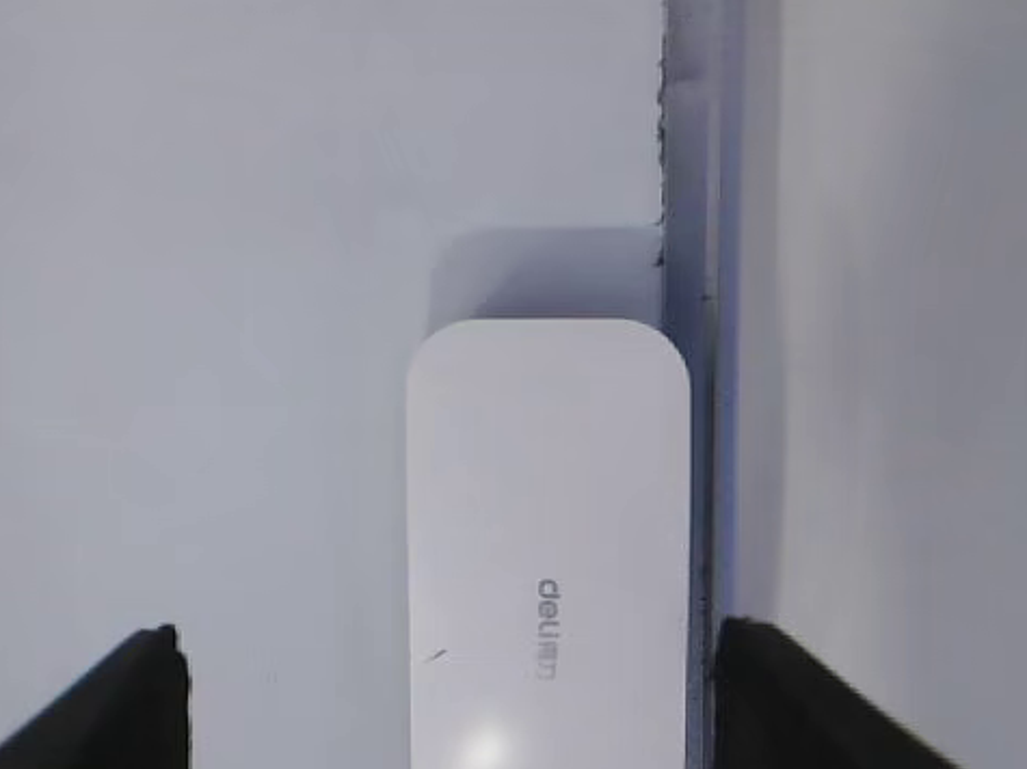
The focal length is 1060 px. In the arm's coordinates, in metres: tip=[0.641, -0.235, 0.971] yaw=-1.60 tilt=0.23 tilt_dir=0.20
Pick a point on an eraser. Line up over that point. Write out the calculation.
Eraser: pixel (552, 599)
Spot straight below the gripper: (462, 486)
Gap right in the image ≈ 0.020 m
Gap up in the image ≈ -0.024 m
Image right, in the arm's axes = (cos(yaw), sin(yaw)) = (cos(-1.60), sin(-1.60)) = (-0.029, -1.000)
Image up, in the arm's axes = (-sin(yaw), cos(yaw)) = (1.000, -0.029)
Move = gap right × image right + gap up × image up = 0.020 × (-0.029, -1.000) + (-0.024) × (1.000, -0.029) = (-0.025, -0.019) m
New position = tip + move = (0.641, -0.235) + (-0.025, -0.019) = (0.616, -0.254) m
Length of the move = √((-0.025)² + (-0.019)²) = 0.031 m
Lined up before moving (within 0.02 m)? 0.031 ≥ 0.02, so no
